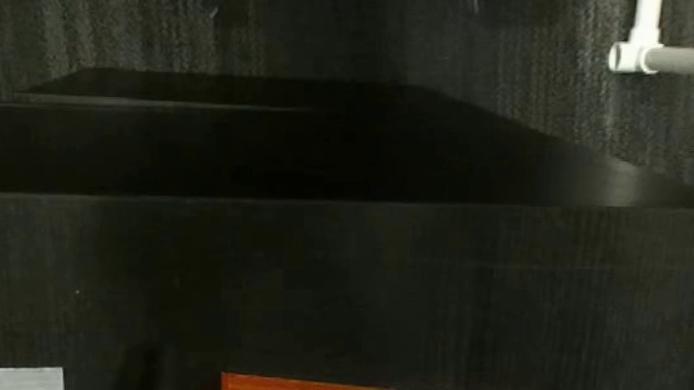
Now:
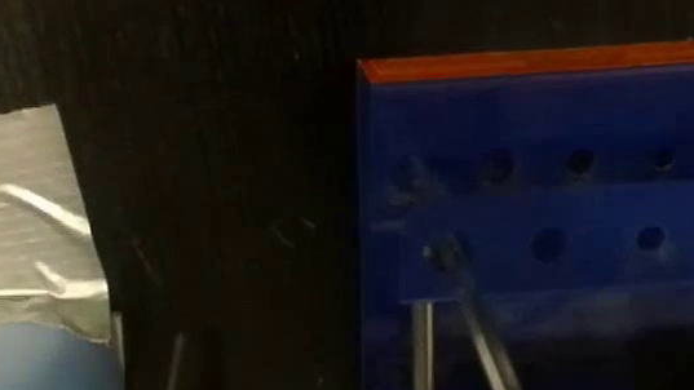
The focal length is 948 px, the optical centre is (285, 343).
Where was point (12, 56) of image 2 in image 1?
[45, 341]
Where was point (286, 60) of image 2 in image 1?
[186, 365]
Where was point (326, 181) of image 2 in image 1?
out of view
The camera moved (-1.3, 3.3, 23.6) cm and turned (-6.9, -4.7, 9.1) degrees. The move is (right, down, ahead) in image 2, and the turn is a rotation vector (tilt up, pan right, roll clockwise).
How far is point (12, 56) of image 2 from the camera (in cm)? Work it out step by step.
Same point in image 1: (45, 341)
Lens distortion: small
Corrected for the turn = (45, 341) rotated by (6.9, 4.7, -9.1) degrees = (119, 259)
Shift in y = 259 - 56 = 203 px
Pixels from centre = 259 - 343 = -84 px
Depth = (focal length · move down - pixels from centre · move ahead) / shift = (948 · 3.3 - (-84) · 23.6) / 203 = (3128.4 - (-1982.4)) / 203 = 5110.8 / 203 = 25.2 cm
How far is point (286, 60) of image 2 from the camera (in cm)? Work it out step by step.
Same point in image 1: (186, 365)
Lens distortion: small
Corrected for the turn = (186, 365) rotated by (6.9, 4.7, -9.1) degrees = (259, 260)
Shift in y = 260 - 60 = 200 px
Pixels from centre = 260 - 343 = -83 px
Depth = (focal length · move down - pixels from centre · move ahead) / shift = (948 · 3.3 - (-83) · 23.6) / 200 = (3128.4 - (-1958.8)) / 200 = 5087.2 / 200 = 25.4 cm
